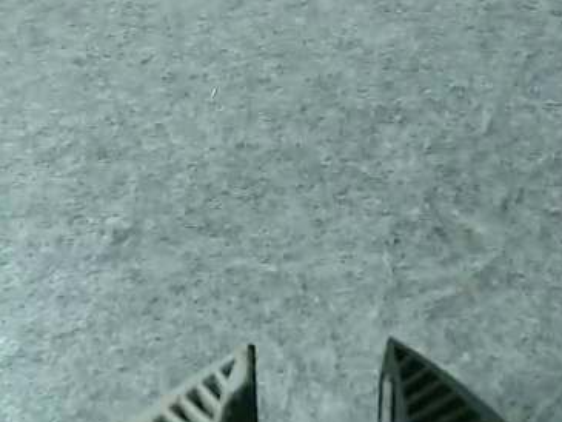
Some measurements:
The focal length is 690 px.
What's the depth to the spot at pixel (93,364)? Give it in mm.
289
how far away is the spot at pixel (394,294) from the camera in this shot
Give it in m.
0.284
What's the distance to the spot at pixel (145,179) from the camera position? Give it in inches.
13.9
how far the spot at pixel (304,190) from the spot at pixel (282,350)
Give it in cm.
8.7
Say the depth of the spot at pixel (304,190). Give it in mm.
332
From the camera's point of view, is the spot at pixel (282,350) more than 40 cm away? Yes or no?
no
